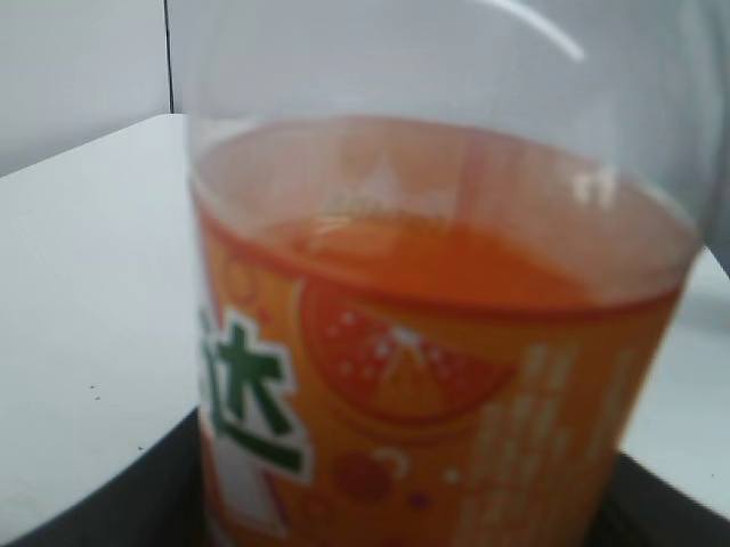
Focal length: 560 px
**Question:** depth of pixel [110, 42]
**Answer:** 58.9cm

**Question:** What's the range from the camera to pixel [169, 254]?
**Answer:** 35.7cm

**Question:** depth of pixel [99, 123]
**Answer:** 59.8cm

**Question:** Would you say pixel [135, 246] sits under 15cm away from the camera?
**Answer:** no

**Question:** Pixel [100, 88] vs pixel [29, 321]: how much deeper into the scene is the first?
**Answer:** 30.8cm

**Question:** Does the gap between the lens and pixel [70, 343] exceed 50cm?
**Answer:** no

